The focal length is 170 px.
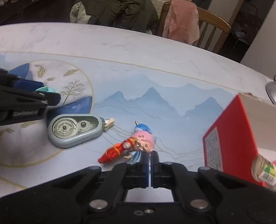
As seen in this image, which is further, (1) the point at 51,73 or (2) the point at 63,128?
(1) the point at 51,73

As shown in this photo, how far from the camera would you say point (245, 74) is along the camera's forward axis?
18.45 inches

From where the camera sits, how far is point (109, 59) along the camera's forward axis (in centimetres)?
36.7

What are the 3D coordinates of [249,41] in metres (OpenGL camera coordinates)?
(2.107, 1.386, -2.564)

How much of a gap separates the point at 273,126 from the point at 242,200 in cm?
26.6

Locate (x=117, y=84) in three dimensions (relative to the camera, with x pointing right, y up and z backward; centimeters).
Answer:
(-3.9, 5.1, -31.9)

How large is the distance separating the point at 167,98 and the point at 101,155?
0.545 ft

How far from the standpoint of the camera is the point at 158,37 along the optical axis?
485 millimetres

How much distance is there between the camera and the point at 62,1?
2.714 metres

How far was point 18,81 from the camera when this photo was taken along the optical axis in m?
0.185

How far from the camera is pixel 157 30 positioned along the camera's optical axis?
0.993 m

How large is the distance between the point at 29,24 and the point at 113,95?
1.489ft

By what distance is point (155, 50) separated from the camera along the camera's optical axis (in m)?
0.429

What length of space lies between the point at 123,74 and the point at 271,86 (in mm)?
477

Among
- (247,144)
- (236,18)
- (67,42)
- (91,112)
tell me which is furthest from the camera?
(236,18)

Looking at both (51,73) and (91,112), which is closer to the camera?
(91,112)

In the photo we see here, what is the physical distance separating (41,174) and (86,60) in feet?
0.830

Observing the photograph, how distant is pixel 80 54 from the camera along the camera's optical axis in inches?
14.25

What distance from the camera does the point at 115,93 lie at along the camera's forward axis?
30.3cm

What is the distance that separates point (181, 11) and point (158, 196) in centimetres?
97.4

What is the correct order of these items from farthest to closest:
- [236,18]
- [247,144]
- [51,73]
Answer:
[236,18] > [51,73] > [247,144]

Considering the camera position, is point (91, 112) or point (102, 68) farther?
point (102, 68)

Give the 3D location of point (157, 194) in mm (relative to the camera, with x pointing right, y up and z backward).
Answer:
(24, -107, -204)
